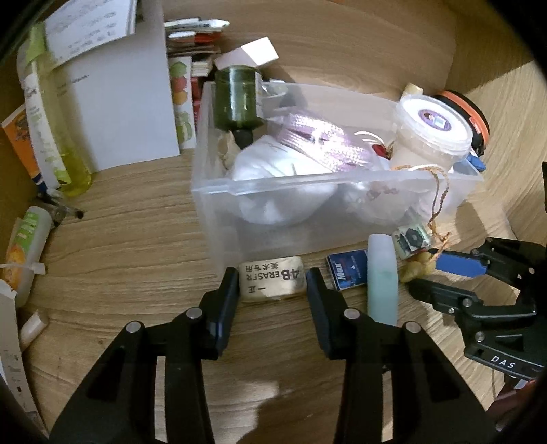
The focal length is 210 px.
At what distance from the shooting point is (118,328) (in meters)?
0.097

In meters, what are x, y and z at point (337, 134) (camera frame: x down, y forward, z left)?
(-0.054, 0.120, -0.040)

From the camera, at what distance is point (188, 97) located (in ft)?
0.589

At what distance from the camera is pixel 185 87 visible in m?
0.170

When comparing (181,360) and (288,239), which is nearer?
(181,360)

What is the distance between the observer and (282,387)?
0.090 metres

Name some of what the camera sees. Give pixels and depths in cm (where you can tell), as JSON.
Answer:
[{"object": "yellow-green bottle", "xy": [51, 130]}, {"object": "clear plastic bin", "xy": [342, 218]}, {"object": "green bottle", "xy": [238, 98], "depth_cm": 14.3}, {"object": "small tube", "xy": [24, 253]}, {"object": "teal tube", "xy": [382, 278], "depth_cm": 11.9}, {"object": "lidded cup", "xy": [433, 134], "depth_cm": 9.8}]

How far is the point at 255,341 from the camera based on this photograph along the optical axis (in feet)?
0.352

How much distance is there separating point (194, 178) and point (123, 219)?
5.08 inches

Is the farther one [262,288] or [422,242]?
[422,242]

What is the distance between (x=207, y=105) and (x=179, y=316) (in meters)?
0.128

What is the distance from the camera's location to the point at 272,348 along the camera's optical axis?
0.105 metres

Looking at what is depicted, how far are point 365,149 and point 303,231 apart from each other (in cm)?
6.8

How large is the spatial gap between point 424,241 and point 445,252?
0.081 feet

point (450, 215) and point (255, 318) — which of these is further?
point (450, 215)

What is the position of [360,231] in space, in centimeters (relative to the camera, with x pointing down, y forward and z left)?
(0.8, 14.3, -6.3)

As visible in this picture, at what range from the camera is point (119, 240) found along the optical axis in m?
0.138

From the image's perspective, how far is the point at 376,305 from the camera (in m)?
0.112
